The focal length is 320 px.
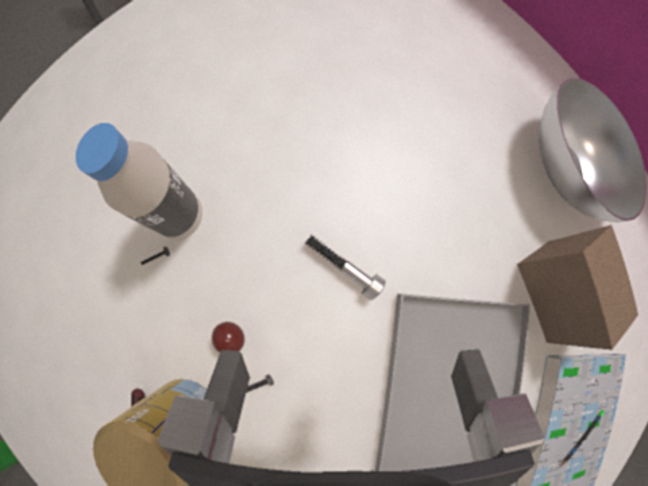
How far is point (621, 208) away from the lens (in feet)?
0.92

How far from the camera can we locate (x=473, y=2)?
1.244 feet

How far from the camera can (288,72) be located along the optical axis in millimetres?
317

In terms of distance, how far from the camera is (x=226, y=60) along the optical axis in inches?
12.35

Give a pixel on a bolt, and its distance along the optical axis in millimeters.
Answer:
(261, 384), 257 millimeters

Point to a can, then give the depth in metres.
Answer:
(135,440), 0.137 metres

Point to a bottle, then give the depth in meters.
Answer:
(138,182), 0.167 meters

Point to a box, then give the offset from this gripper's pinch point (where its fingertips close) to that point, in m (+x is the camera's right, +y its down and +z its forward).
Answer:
(581, 289), offset (0.225, -0.004, 0.108)

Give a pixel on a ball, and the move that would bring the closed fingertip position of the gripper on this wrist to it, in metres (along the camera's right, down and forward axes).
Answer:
[227,336], offset (-0.088, 0.027, 0.127)

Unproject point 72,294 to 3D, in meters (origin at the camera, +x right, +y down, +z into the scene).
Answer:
(-0.263, 0.053, 0.257)

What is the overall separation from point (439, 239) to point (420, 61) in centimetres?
22.7

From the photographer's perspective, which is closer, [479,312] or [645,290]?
[479,312]

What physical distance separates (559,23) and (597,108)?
19.3 cm

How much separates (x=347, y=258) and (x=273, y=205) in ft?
0.28

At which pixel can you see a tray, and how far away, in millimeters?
(427, 367), 276 millimeters

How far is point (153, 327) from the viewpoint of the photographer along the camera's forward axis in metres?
0.26

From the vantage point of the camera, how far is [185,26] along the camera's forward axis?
1.044ft

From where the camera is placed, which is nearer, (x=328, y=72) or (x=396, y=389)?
(x=396, y=389)

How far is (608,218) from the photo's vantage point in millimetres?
249

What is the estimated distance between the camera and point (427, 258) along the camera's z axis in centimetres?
29.7

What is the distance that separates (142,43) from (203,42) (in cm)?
9.0

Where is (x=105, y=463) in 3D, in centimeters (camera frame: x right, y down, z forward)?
(-13.9, 13.3, 13.1)
